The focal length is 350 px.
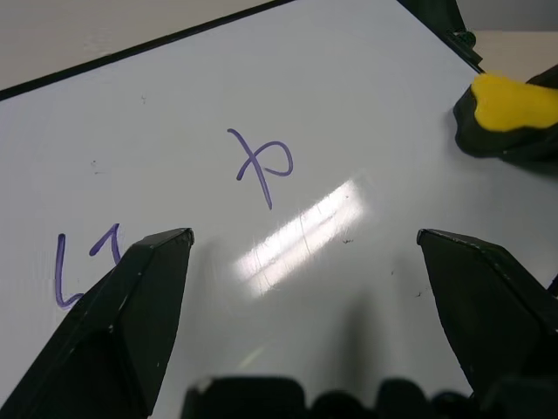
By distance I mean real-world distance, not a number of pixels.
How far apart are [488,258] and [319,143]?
0.322ft

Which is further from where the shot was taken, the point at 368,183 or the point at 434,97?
the point at 434,97

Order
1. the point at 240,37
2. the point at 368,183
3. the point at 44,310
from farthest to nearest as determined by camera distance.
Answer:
the point at 240,37 → the point at 368,183 → the point at 44,310

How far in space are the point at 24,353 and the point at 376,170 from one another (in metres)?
0.146

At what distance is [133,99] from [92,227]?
61 millimetres

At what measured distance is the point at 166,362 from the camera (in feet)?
0.265

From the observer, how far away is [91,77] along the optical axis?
150 millimetres

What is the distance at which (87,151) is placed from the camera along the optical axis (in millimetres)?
134

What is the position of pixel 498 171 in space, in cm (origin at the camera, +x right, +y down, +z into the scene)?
(11.0, -2.0, 17.1)

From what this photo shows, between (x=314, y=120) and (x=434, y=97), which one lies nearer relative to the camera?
(x=314, y=120)

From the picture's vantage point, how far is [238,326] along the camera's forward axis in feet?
0.384

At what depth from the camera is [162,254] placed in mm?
81

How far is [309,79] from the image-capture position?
17.4 centimetres

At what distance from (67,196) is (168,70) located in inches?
2.92

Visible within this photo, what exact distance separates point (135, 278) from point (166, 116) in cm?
9.8

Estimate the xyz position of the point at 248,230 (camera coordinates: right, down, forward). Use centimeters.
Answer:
(-1.2, 0.7, 13.3)

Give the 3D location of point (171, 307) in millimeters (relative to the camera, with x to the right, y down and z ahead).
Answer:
(-27, 24, 86)

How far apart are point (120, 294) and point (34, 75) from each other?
0.441 feet

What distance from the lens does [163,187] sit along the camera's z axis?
0.134m

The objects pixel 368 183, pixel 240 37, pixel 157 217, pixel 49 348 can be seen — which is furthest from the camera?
pixel 240 37

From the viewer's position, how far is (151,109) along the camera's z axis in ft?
0.485

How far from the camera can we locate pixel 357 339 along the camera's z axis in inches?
4.82

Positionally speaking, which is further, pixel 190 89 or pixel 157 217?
pixel 190 89
